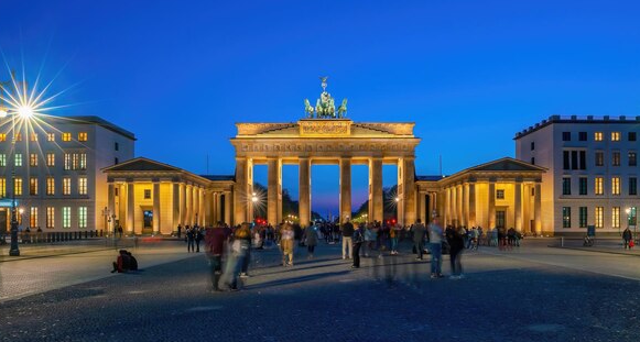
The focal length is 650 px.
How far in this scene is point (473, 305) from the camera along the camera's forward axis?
14710mm

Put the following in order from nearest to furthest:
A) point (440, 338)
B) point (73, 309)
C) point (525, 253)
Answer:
point (440, 338) → point (73, 309) → point (525, 253)

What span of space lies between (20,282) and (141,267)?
22.4 ft

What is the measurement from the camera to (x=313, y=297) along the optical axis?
1639 cm

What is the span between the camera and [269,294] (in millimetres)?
17403

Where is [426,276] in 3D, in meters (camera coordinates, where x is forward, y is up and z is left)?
(22.48, -3.64, -3.68)

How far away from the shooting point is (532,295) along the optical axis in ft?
54.2

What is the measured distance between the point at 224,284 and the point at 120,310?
5092mm

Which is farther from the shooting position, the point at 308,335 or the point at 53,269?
the point at 53,269

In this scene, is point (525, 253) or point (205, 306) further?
point (525, 253)

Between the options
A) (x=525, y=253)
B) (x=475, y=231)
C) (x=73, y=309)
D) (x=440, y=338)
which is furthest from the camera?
(x=475, y=231)

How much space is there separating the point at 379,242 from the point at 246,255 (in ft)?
71.4

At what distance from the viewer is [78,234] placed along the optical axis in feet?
248

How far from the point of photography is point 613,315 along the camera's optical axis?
13.1m

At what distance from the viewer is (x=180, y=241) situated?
213 ft

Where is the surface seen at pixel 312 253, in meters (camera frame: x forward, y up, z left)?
(33.82, -4.27, 0.40)

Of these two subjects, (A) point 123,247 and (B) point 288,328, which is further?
(A) point 123,247

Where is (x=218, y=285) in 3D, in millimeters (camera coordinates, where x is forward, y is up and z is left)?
(18797, -3288, 2905)

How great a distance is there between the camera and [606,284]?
19.5m

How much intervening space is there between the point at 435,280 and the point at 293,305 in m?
7.20

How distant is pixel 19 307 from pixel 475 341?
34.0ft

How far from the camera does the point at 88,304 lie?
15.4 metres

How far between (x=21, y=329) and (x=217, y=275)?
22.1ft
